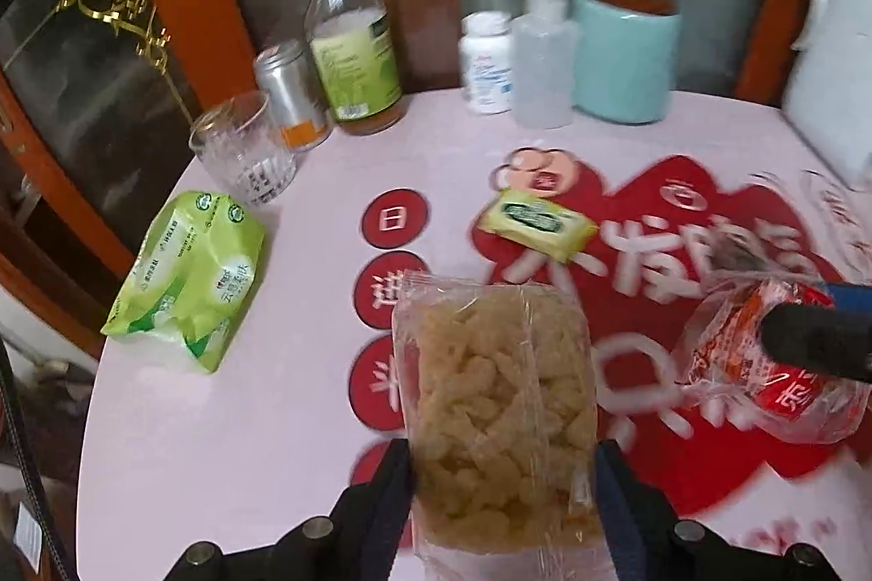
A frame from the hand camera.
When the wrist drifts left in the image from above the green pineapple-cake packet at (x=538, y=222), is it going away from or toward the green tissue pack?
Toward

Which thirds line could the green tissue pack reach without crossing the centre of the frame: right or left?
Left

